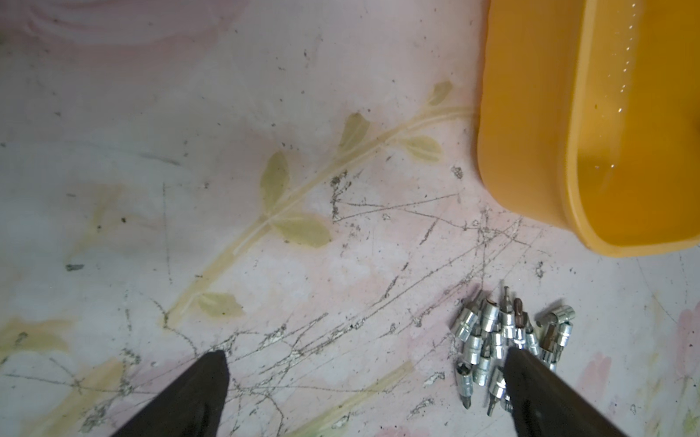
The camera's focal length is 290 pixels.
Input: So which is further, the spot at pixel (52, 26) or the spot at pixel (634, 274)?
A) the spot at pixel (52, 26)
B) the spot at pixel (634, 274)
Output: B
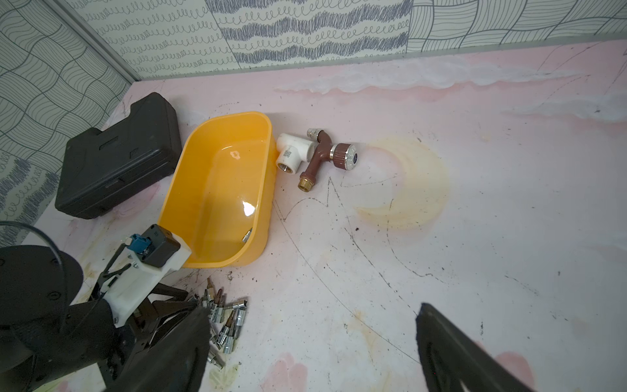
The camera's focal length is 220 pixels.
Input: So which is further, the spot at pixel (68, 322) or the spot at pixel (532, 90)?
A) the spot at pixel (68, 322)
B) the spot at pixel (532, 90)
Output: B
